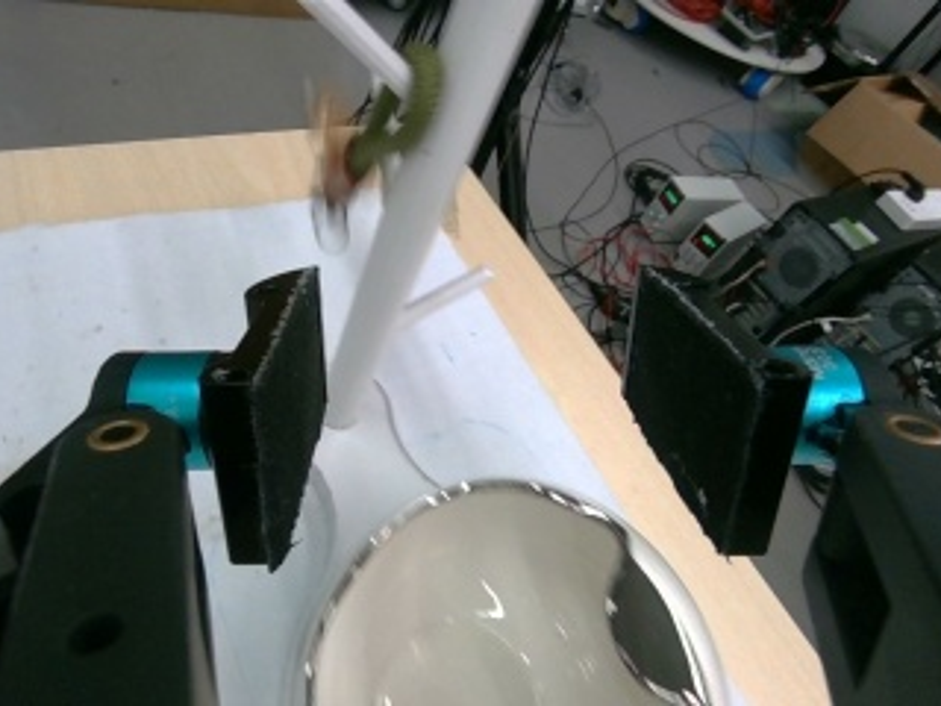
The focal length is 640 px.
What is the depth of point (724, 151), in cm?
213.4
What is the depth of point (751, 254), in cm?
138.5
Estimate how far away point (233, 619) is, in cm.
26.1
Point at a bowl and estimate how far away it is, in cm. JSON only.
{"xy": [510, 601], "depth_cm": 25.2}
